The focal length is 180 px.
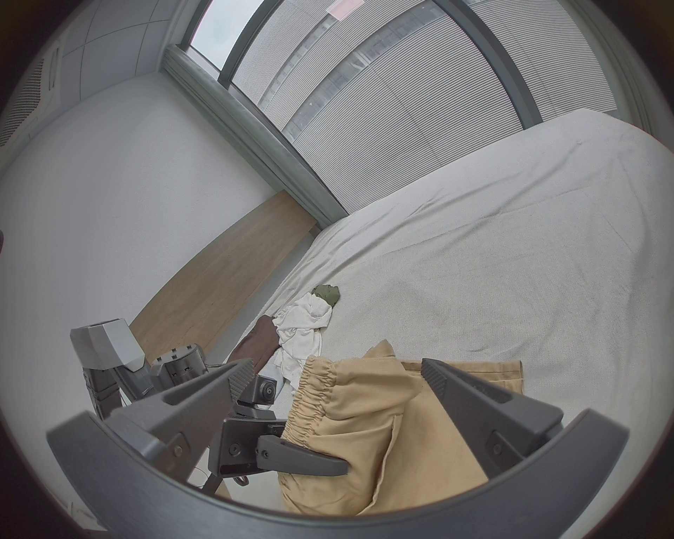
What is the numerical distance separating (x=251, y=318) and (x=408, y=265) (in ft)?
3.00

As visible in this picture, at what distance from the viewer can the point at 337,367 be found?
4.93 inches

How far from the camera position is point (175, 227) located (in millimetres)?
841

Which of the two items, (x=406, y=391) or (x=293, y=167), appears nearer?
(x=406, y=391)

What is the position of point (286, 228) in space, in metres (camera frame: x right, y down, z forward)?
(-0.365, -0.309, 1.292)

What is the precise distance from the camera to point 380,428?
4.09 inches

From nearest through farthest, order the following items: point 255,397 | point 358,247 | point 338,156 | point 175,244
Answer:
point 255,397 → point 358,247 → point 175,244 → point 338,156

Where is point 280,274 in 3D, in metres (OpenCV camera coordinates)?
(-0.375, 0.022, 1.198)

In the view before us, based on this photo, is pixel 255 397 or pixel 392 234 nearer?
pixel 255 397

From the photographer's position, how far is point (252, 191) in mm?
1261

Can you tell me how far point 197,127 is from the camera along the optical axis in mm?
991

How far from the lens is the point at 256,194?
1.28 metres

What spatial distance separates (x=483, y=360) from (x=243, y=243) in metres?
1.21

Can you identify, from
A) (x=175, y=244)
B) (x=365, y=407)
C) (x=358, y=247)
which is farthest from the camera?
(x=175, y=244)

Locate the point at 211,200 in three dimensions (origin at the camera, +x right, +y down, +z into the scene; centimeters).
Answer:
(-83.1, -47.0, 102.8)

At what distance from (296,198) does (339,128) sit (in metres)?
0.61

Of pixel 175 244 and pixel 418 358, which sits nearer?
pixel 418 358

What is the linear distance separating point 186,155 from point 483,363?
172.8cm

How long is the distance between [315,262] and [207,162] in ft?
3.69

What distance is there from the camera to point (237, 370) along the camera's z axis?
73 mm

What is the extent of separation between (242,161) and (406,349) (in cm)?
165.7

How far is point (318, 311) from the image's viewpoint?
1.661ft

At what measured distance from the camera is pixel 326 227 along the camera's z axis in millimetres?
1480
